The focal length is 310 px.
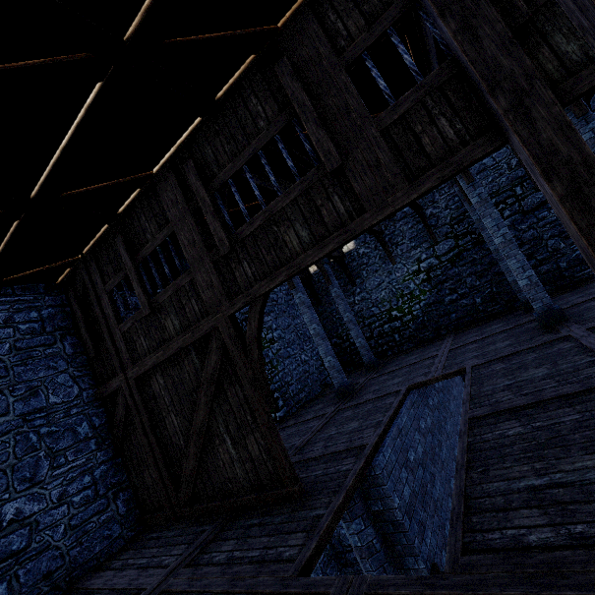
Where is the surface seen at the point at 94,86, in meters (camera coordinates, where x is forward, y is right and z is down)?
(3.83, -2.47, -2.58)

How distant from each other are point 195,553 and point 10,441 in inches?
161

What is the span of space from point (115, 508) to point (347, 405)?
19.8 ft

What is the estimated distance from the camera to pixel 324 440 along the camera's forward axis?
23.5 ft

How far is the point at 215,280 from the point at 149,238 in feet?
6.01

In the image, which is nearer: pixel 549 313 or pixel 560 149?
pixel 560 149

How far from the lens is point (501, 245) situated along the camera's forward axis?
8.17 meters

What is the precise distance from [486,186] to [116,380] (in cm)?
1482

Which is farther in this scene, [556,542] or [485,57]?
[485,57]

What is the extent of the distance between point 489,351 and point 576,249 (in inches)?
271

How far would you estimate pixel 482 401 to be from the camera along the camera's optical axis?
5310mm

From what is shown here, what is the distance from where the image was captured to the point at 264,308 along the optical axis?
15.6ft

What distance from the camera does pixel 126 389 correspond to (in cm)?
646

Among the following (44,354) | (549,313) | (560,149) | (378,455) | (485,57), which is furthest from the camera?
(549,313)

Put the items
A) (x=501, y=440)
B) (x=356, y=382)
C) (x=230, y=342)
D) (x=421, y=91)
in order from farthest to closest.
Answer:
(x=356, y=382) > (x=230, y=342) > (x=501, y=440) > (x=421, y=91)

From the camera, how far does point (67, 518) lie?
5.81m

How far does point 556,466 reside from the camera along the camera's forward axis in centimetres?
306

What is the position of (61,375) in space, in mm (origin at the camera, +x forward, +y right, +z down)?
(6771, -5136, 1694)

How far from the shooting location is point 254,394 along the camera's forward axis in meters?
4.80

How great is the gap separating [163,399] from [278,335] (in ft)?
26.0

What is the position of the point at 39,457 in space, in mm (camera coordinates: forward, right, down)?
(5892, -4892, 3046)

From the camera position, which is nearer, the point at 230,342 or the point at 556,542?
the point at 556,542

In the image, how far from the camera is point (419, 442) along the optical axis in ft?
22.9
